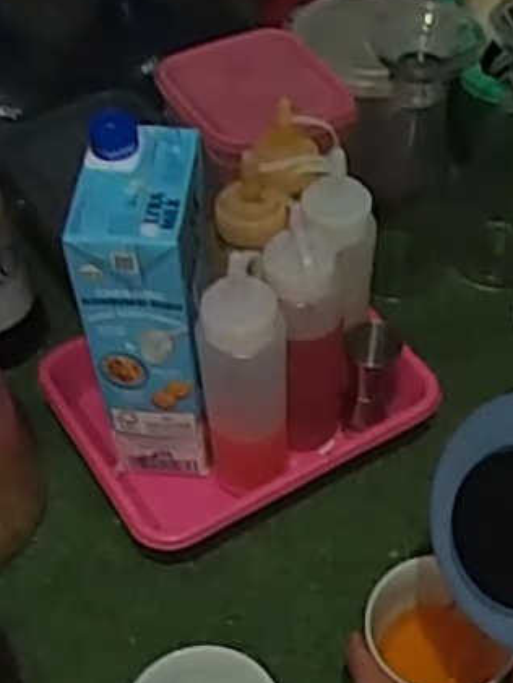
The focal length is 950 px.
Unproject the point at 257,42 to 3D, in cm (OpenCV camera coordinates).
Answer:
(0.2, -20.3, 69.9)

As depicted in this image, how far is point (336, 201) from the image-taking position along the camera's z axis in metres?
0.56

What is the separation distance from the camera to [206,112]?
2.180 ft

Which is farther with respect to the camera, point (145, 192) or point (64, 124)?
point (64, 124)

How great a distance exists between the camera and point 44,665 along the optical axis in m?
0.54

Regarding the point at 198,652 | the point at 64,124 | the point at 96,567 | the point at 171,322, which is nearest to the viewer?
the point at 198,652

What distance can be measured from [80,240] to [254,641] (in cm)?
24.6

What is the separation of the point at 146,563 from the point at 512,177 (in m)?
0.43

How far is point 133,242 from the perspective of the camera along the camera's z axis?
47.9 cm

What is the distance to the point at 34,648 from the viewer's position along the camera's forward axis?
541 mm

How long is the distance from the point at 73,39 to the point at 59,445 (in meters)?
1.22

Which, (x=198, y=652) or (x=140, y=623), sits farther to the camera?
(x=140, y=623)

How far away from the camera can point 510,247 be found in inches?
30.38

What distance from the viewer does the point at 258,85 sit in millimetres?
673

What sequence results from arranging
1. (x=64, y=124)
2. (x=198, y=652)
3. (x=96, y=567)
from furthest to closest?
(x=64, y=124) > (x=96, y=567) > (x=198, y=652)

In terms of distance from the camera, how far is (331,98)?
2.191ft

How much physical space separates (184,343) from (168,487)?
0.14 meters

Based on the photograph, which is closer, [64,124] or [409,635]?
[409,635]

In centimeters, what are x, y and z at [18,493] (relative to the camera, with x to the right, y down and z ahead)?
(-14.3, 9.3, 57.3)

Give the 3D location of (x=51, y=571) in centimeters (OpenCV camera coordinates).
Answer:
(-12.5, 14.1, 57.1)

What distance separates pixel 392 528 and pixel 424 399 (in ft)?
0.29

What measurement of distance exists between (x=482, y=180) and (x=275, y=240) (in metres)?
0.31

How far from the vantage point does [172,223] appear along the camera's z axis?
48.8 cm
